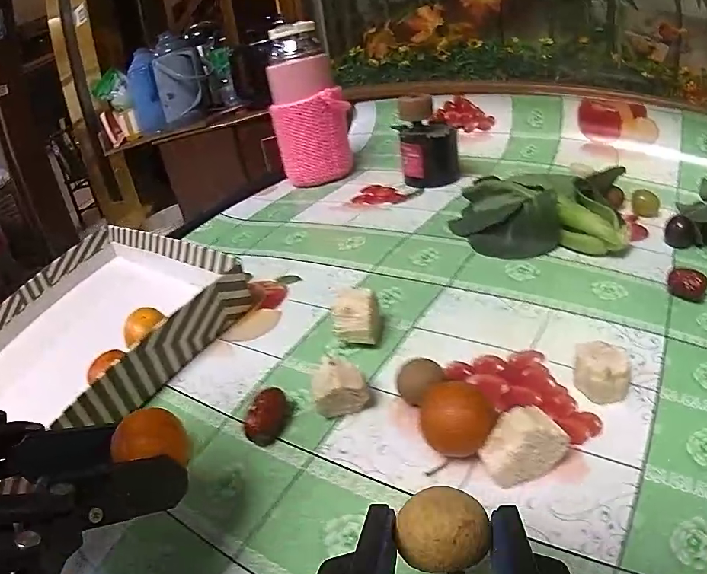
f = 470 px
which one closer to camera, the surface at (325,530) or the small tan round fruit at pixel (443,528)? The small tan round fruit at pixel (443,528) is closer.
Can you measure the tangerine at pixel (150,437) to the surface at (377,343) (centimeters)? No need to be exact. About 14 centimeters, straight-line.
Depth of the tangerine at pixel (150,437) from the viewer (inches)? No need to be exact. Approximately 6 inches.
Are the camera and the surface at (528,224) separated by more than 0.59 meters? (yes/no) no
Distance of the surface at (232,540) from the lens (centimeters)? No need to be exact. 17 centimeters or so.
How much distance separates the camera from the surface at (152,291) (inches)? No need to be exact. It's 14 inches away.
